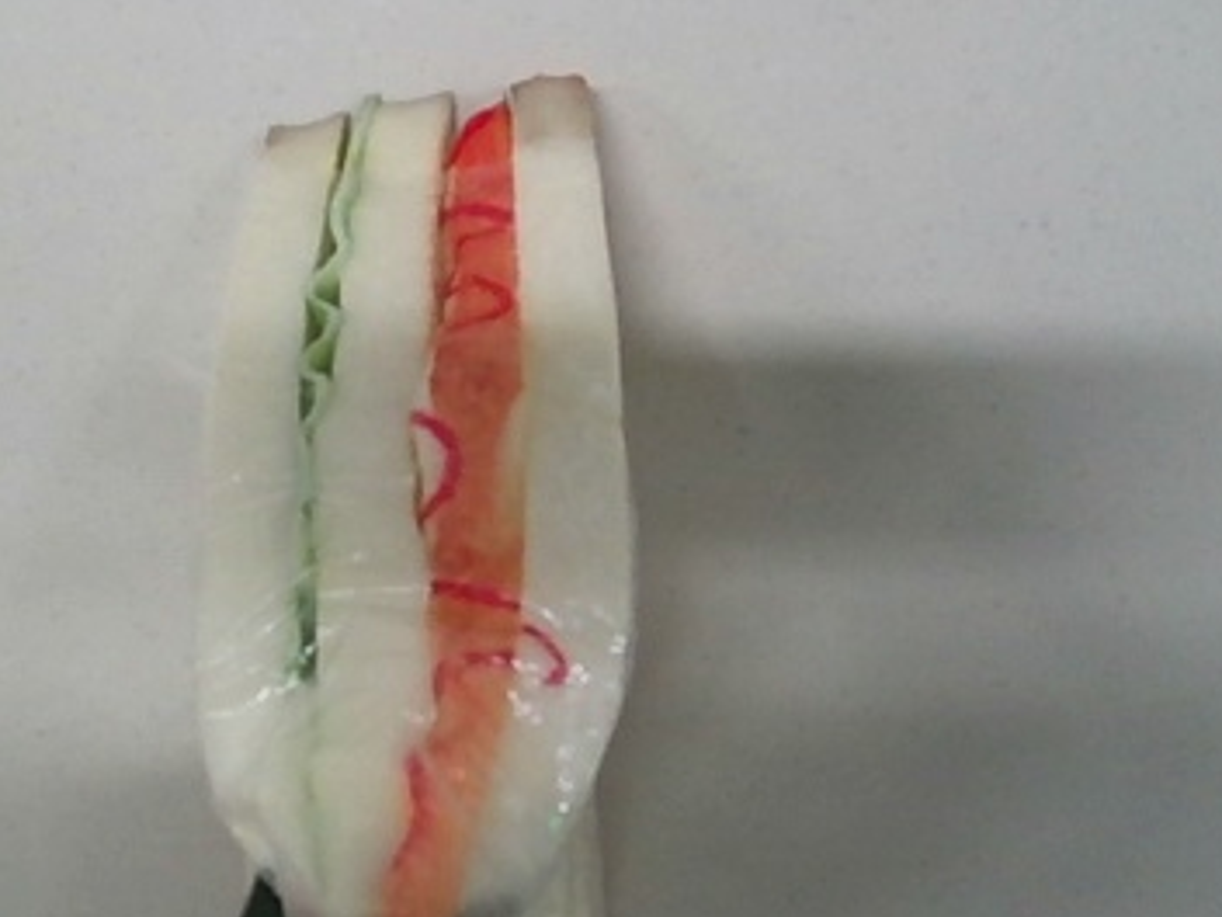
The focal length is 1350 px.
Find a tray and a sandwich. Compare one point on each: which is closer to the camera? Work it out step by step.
Tray: pixel (1116, 755), depth ≈ 21.4 cm
Sandwich: pixel (418, 609), depth ≈ 14.3 cm
Depths: 14.3 < 21.4
Closer to the camera: sandwich
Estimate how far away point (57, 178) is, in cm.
20.0
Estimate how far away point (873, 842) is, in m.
0.219
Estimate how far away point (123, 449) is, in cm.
21.0
